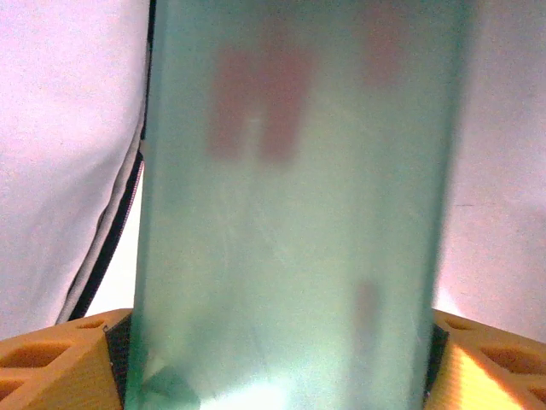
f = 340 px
Give me the depth of the green box seen at (x=290, y=240). Give it in m. Reply in plain English.
=> The camera is separated from the green box seen at (x=290, y=240) by 0.071 metres.
What's the range from the camera to pixel (x=173, y=310)? Give it in m. Reply in plain English.
=> Pixel (x=173, y=310) has a depth from the camera of 0.077 metres.
I'd like the distance from the camera to pixel (x=369, y=264). Give it in m. Reply in plain English.
=> The distance from the camera to pixel (x=369, y=264) is 0.069 metres.
depth of pixel (x=162, y=354)
Give it in m. Reply in plain English.
=> Pixel (x=162, y=354) appears at a camera distance of 0.078 metres.
Could you estimate how far pixel (x=190, y=50) is from the camera? Give it in m. Reply in plain English.
=> Pixel (x=190, y=50) is at a depth of 0.072 metres.
Guess how far pixel (x=485, y=336) is from the lens. Give it in m. Reply in plain English.
=> The distance between the camera and pixel (x=485, y=336) comes out to 0.073 metres.
For this image, determine the depth of pixel (x=247, y=362). Give it in m. Reply in plain English.
=> In camera coordinates, pixel (x=247, y=362) has a depth of 0.075 metres.
In this picture, how far from the camera is pixel (x=183, y=342)? Give it in m. Reply in plain English.
=> The estimated depth of pixel (x=183, y=342) from the camera is 0.077 metres.
